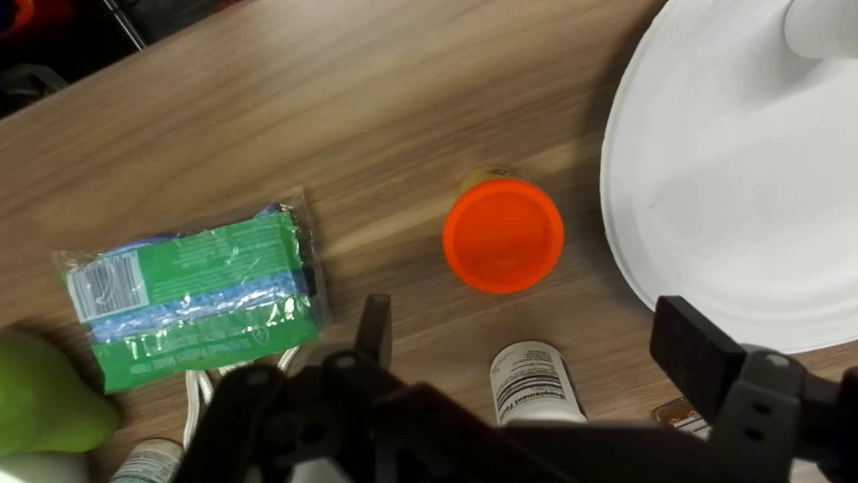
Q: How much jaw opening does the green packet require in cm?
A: 7.0 centimeters
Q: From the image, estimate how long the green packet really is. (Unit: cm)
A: 11.9 centimeters
